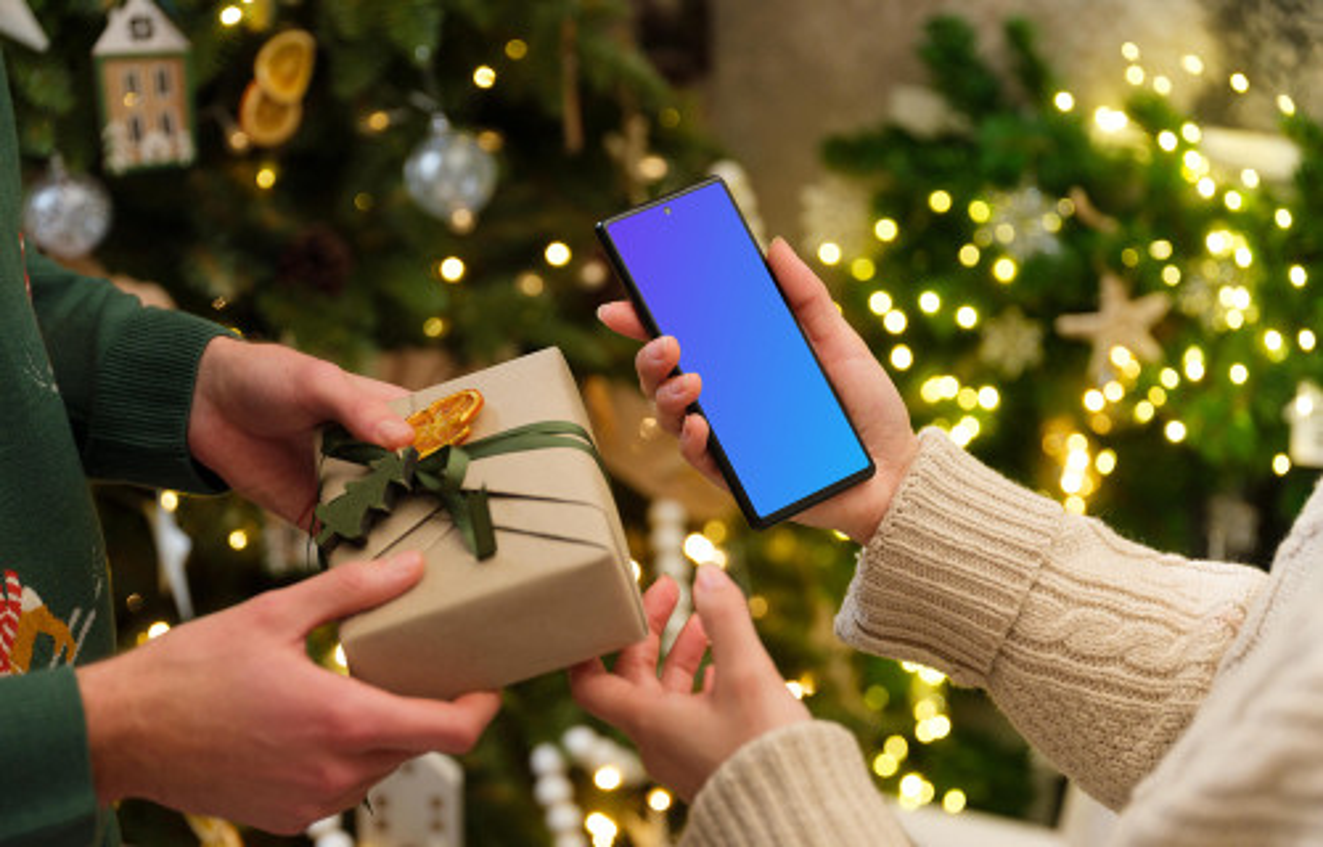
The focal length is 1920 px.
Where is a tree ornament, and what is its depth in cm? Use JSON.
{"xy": [279, 88], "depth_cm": 117.7}
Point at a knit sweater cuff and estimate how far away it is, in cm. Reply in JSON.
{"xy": [948, 565], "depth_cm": 88.2}
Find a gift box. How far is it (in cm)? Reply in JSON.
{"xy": [530, 557], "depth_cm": 76.3}
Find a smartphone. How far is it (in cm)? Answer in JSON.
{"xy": [736, 350], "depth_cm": 91.4}
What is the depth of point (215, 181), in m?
1.222
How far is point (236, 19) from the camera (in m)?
1.155
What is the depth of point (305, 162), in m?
1.310
